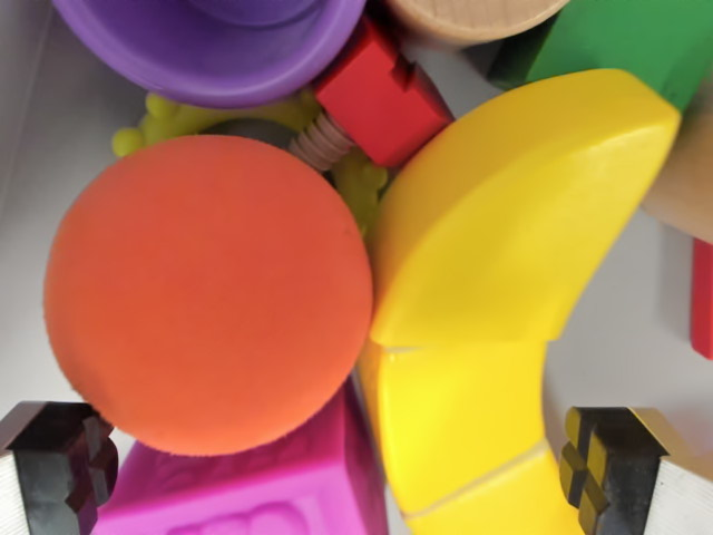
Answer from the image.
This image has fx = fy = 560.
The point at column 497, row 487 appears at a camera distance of 0.142 meters.
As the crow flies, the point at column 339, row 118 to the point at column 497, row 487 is 0.091 meters.
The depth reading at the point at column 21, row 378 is 0.158 meters.
